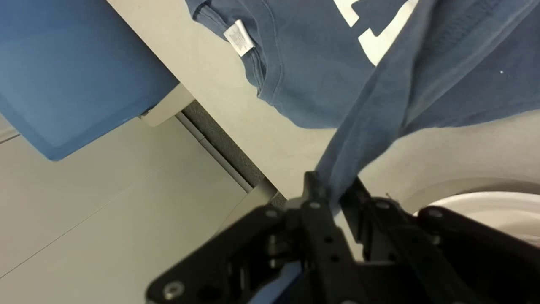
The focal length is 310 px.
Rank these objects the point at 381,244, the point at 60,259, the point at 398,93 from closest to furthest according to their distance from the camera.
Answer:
the point at 381,244, the point at 398,93, the point at 60,259

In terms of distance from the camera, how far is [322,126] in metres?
0.344

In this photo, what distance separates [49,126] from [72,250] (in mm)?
847

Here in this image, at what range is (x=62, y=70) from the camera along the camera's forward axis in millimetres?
570

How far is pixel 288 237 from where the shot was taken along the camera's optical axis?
0.395ft

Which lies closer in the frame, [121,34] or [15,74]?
[15,74]

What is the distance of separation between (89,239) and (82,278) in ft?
0.486

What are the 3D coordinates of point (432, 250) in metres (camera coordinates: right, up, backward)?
(0.048, -0.029, -0.093)

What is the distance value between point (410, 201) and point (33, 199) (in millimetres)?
1388

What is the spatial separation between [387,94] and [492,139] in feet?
0.582

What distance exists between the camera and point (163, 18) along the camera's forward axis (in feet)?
1.424

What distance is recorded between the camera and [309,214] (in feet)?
0.393

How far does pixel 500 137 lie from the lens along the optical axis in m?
0.267

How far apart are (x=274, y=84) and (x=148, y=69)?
41.1cm

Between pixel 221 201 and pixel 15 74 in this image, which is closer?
pixel 15 74

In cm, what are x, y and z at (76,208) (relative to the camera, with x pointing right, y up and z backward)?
(-79.8, -22.8, -127.2)

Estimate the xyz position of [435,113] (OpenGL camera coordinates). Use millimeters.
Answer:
(142, 34, -267)

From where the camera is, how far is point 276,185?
469 millimetres

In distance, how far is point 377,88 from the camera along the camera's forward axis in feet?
0.512

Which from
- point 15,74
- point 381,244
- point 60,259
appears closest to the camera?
point 381,244

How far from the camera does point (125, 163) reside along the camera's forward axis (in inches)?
58.56

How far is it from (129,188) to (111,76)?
0.933 meters

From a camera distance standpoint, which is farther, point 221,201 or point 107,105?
point 221,201
